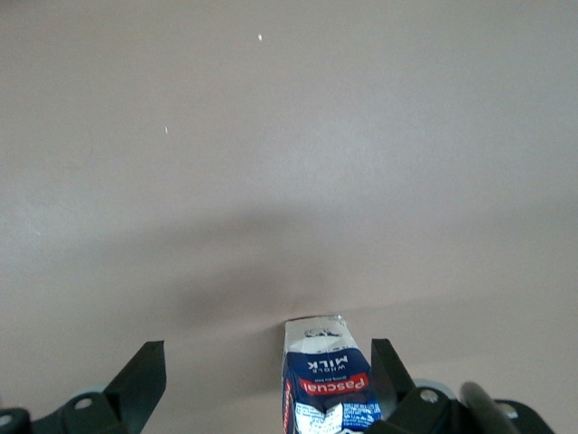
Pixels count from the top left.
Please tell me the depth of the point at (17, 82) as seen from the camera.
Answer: 16.4 inches
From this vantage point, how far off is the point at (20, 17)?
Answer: 16.2 inches
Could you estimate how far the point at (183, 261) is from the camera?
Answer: 17.0 inches
